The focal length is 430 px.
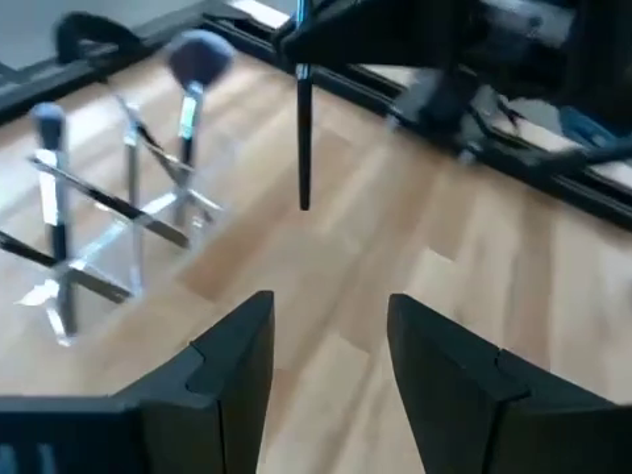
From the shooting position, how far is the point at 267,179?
0.44 m

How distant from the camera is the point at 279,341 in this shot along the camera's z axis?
1.047 feet

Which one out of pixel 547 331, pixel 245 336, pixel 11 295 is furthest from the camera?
pixel 547 331

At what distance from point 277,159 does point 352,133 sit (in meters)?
0.12

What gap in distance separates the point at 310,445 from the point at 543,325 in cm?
25.3

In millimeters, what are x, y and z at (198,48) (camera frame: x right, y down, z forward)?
(-88, -141, 314)

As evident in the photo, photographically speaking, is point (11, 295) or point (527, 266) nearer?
point (11, 295)

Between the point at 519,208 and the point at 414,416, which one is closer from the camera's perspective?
the point at 414,416

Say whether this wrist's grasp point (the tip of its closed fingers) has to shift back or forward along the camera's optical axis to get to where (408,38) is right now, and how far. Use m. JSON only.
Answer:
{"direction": "forward", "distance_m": 0.090}

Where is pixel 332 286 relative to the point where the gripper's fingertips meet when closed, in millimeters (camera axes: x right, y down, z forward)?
(8, 22, 258)

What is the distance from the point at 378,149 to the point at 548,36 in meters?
0.35

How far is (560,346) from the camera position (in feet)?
1.27

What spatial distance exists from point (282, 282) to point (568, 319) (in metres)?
0.28

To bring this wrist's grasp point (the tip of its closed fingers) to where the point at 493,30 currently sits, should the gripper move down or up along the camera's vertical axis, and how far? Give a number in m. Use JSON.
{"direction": "up", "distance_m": 0.111}

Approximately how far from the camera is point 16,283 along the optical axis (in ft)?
0.97

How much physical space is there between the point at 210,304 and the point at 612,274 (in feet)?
1.43

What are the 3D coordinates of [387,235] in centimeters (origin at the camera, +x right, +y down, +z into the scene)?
(7.1, -0.2, 42.8)

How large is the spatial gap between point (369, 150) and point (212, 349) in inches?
18.60

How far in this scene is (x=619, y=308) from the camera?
0.44 metres

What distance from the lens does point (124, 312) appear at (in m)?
0.30

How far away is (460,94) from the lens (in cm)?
53.5

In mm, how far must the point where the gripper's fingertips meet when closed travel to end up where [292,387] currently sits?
208

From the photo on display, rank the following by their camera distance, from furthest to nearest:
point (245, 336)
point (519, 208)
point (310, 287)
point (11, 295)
1. point (519, 208)
2. point (310, 287)
3. point (11, 295)
4. point (245, 336)

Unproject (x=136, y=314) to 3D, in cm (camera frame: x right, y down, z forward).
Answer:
(-13.1, 5.6, 30.4)

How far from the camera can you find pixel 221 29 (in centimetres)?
60.6

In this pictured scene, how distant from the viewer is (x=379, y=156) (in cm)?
51.9

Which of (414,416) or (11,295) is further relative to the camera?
(11,295)
